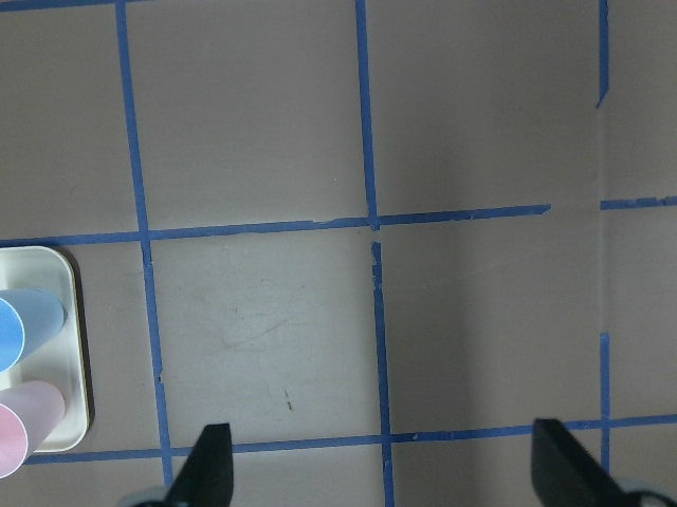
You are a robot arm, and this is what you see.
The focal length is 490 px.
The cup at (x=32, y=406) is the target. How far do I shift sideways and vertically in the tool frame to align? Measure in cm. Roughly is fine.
left 31, down 12

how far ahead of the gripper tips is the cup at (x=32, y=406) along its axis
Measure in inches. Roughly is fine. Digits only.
12

